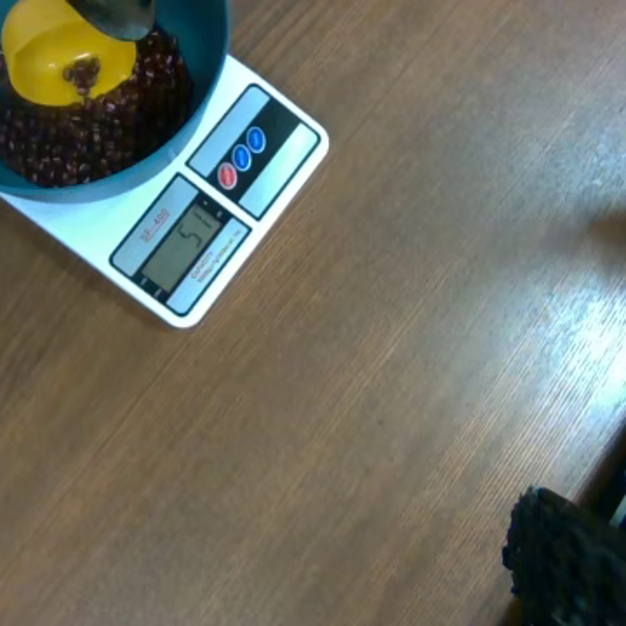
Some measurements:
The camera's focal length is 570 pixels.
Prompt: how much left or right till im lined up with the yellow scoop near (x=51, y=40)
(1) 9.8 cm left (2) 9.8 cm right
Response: (1)

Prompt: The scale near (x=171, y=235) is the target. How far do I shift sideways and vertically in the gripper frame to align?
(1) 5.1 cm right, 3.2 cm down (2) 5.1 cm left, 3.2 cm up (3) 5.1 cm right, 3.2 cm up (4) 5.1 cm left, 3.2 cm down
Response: (4)

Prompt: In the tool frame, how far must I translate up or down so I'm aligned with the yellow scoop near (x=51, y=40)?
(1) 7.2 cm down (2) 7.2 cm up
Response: (2)

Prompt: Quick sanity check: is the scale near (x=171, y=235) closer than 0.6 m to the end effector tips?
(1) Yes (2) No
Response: (1)

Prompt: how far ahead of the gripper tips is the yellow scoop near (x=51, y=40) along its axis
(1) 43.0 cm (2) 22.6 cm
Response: (2)

